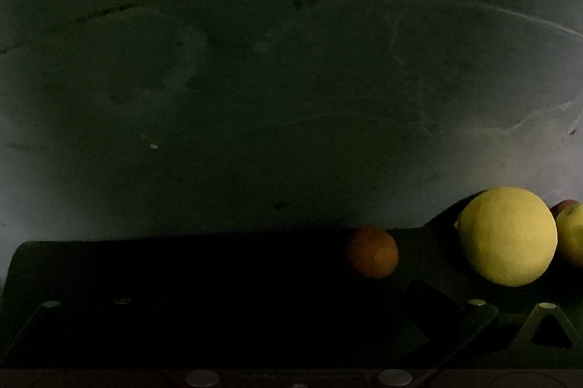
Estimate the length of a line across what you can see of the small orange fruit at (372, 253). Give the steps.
Real span: about 2.5 cm
Endpoints: (369, 277), (377, 228)
Apparent span = sqrt((377 - 369)^2 + (277 - 228)^2) = 50 px
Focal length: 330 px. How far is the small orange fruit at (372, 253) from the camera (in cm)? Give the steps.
Distance = focal length * real span / apparent span = 330 * 2.5 / 50 = 16.5 cm
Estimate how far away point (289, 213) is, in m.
0.18
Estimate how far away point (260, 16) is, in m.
0.10
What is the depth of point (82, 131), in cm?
13.2
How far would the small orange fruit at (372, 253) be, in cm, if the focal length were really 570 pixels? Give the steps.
Distance = focal length * real span / apparent span = 570 * 2.5 / 50 = 28.5 cm
